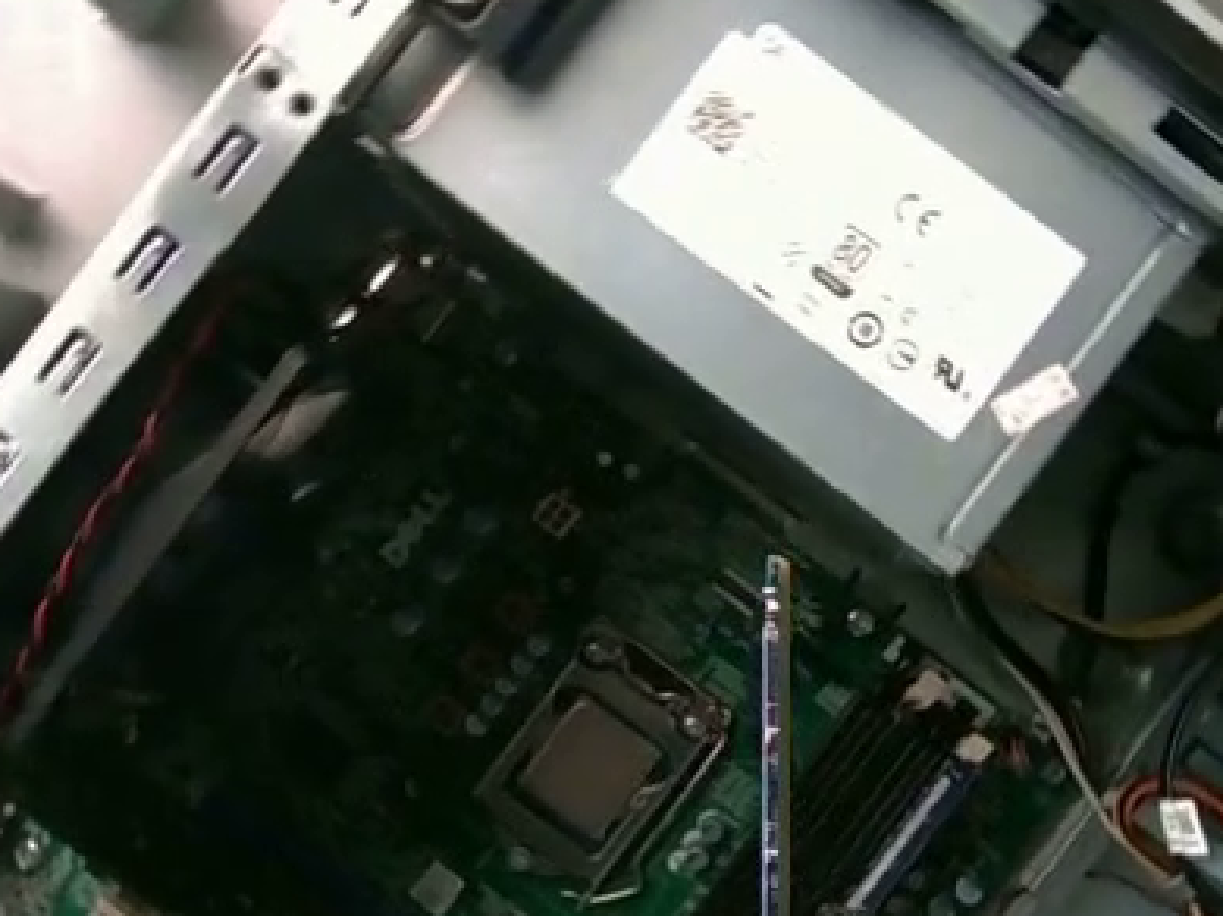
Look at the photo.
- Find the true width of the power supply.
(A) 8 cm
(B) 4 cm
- A
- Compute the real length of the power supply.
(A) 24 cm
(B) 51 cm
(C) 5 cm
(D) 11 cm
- D
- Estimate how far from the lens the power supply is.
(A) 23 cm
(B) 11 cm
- A
